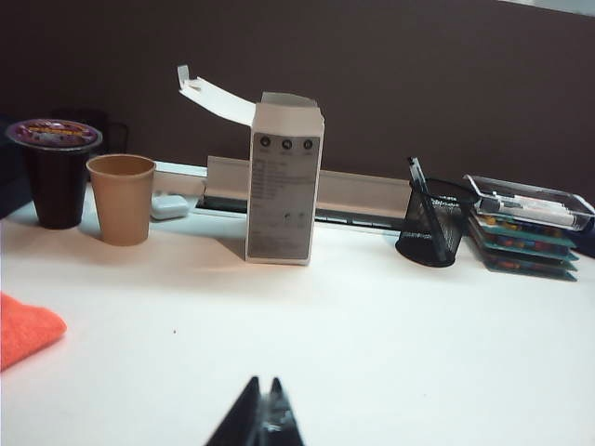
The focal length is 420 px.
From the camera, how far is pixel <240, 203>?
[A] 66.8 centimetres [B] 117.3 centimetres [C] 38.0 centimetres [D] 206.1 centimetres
A
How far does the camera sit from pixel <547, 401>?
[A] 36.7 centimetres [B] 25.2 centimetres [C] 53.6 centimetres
A
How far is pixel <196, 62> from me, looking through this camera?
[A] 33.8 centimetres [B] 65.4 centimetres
B
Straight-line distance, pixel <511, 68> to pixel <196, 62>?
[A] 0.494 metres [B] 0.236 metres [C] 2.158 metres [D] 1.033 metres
A
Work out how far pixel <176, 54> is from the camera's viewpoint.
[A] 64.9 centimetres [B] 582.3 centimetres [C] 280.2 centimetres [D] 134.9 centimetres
A
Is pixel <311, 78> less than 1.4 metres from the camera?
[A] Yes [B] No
A
